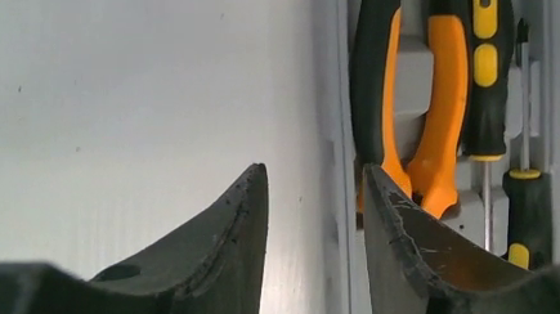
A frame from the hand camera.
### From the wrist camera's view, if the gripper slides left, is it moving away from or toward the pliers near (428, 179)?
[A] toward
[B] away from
B

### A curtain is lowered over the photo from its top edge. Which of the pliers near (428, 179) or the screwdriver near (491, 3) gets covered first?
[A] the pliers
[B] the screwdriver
B

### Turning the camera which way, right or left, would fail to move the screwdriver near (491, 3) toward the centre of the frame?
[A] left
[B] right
A

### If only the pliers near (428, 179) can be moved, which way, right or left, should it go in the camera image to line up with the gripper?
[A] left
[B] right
A

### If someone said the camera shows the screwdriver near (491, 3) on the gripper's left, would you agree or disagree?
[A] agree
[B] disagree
B

